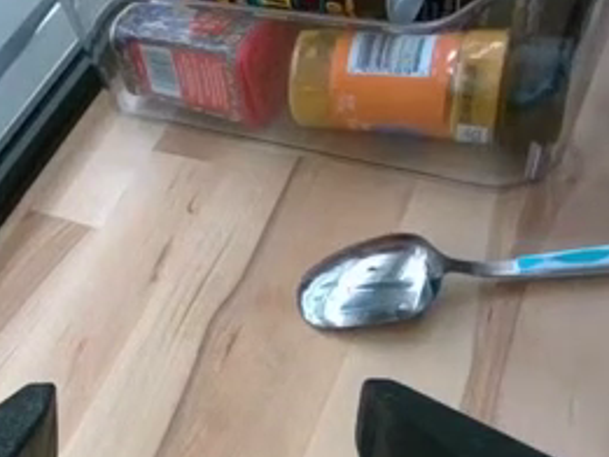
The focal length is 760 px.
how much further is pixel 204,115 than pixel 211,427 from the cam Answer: 9.9 centimeters
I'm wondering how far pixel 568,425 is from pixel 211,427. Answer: 12.3 centimeters
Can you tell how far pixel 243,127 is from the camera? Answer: 37.5 centimeters
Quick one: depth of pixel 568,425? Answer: 27.7 centimeters
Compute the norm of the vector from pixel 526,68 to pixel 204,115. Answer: 14.6 centimeters
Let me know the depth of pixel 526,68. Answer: 32.8 centimeters
